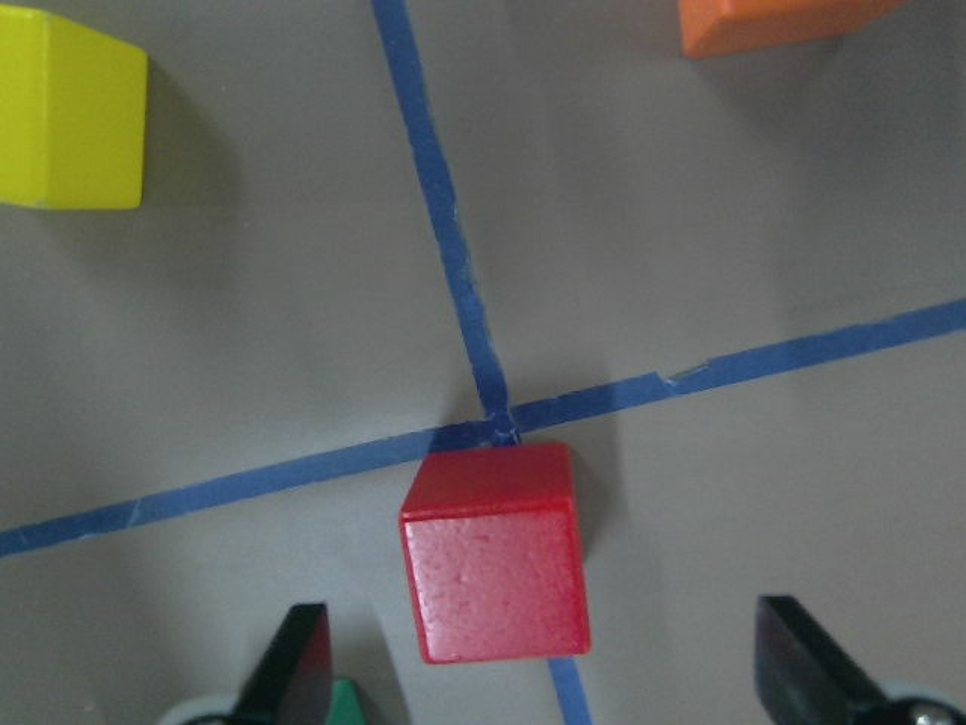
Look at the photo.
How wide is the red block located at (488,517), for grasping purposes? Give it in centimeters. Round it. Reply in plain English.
Width-wise, the red block located at (488,517) comes in at 5 cm.
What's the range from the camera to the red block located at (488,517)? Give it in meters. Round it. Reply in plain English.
Seen from the camera, the red block located at (488,517) lies at a depth of 0.20 m.
